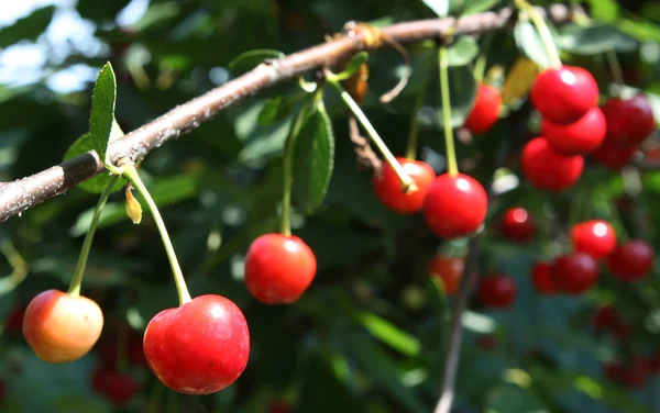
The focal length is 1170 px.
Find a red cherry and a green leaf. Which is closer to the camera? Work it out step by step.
Red cherry: pixel (198, 345), depth ≈ 23.0 cm
Green leaf: pixel (314, 160), depth ≈ 29.0 cm
Comparison: 23.0 < 29.0
Closer to the camera: red cherry
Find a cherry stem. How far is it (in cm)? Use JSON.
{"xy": [162, 230], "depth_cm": 23.6}
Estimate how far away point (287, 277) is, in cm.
27.9
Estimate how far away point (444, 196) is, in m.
0.30
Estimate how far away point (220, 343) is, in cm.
23.1
